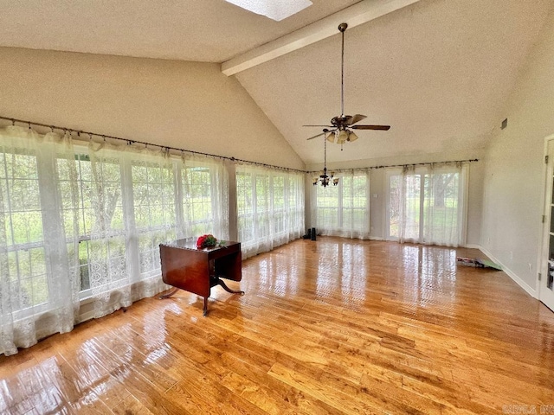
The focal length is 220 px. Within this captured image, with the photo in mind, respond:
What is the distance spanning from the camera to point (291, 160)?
6.32m

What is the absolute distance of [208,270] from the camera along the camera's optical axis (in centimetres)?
250

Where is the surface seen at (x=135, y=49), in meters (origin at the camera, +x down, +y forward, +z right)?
(-1.79, 2.54, -1.61)

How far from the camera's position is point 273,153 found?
5.53 metres

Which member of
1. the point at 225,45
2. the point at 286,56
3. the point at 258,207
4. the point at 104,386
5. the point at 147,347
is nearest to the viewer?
the point at 104,386

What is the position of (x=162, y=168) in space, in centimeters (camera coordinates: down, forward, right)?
(-55, 311, -159)

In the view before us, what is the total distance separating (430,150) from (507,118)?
1645 mm

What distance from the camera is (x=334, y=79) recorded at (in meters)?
3.78

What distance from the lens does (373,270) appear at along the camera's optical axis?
3959mm

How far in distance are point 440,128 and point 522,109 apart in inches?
54.9

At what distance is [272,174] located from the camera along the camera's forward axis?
5422 mm

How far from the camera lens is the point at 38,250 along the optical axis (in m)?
2.11

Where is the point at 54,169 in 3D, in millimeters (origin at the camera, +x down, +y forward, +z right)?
(-367, 2180, -2172)

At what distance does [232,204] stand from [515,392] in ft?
13.3

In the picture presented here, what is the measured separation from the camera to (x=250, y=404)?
57.9 inches

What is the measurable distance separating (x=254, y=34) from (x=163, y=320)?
3.58 m

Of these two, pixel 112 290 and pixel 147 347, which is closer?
pixel 147 347

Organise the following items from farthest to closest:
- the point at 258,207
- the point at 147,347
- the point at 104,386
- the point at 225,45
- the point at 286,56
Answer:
1. the point at 258,207
2. the point at 286,56
3. the point at 225,45
4. the point at 147,347
5. the point at 104,386

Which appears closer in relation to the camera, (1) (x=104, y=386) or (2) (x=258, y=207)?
(1) (x=104, y=386)

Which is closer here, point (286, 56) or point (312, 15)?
point (312, 15)

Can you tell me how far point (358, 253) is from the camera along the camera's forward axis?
501cm

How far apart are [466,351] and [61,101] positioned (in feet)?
14.7

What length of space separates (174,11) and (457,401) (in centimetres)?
371
